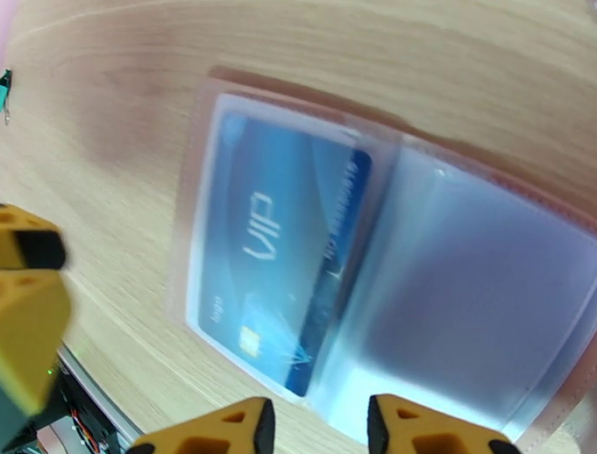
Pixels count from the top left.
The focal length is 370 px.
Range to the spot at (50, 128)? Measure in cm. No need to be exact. About 21 cm.
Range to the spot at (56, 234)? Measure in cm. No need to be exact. About 11 cm.
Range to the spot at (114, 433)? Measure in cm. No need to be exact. About 26 cm.
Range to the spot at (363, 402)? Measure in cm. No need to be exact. About 12 cm.
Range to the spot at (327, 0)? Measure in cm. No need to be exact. About 10 cm.
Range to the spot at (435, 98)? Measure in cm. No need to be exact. About 9 cm.
